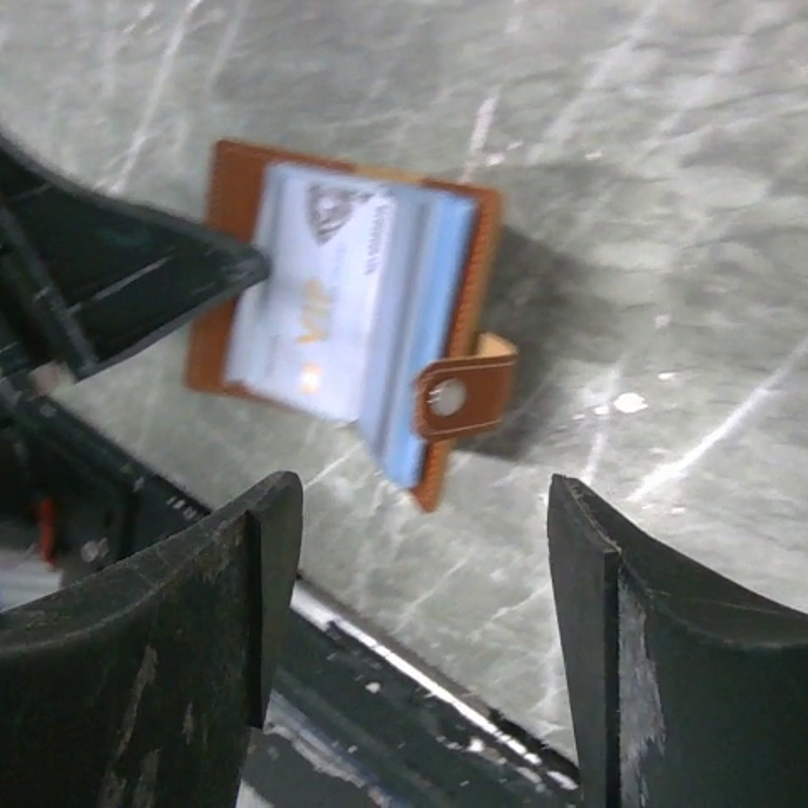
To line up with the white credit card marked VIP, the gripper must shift left.
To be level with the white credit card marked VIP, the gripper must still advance 143 millimeters.
